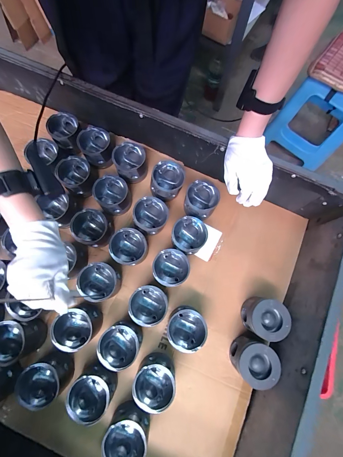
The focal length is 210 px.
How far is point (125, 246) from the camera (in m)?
0.482
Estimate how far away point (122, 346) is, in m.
0.442
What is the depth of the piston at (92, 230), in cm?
53.2
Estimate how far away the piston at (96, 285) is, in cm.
50.7
